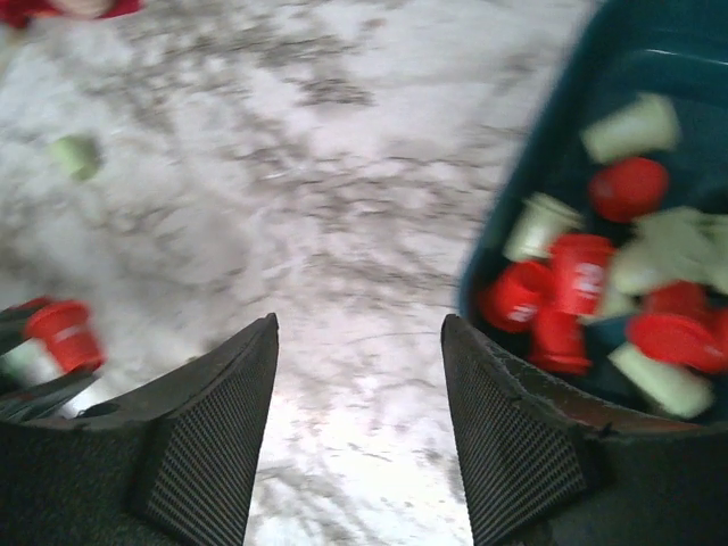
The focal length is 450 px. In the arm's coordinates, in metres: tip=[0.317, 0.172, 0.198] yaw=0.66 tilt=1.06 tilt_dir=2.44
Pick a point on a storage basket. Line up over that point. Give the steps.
Storage basket: at (540, 159)
Where the gripper would land: (448, 335)
Offset right in the picture ≈ 0.066 m
Offset up in the picture ≈ 0.107 m
Picture right, in the arm's axes = (cos(yaw), sin(yaw)) = (cos(0.66), sin(0.66)) = (0.790, 0.613)
Picture up, in the arm's axes = (-sin(yaw), cos(yaw)) = (-0.613, 0.790)
Move = offset right · picture right + offset up · picture up = 0.066 · (0.790, 0.613) + 0.107 · (-0.613, 0.790) = (-0.013, 0.125) m
Goal = tip + move = (0.317, 0.172) + (-0.013, 0.125) = (0.304, 0.297) m
Distance to move = √((-0.013)² + 0.125²) = 0.126 m
Lined up before the move (within 0.02 m)? 0.126 ≥ 0.02, so no
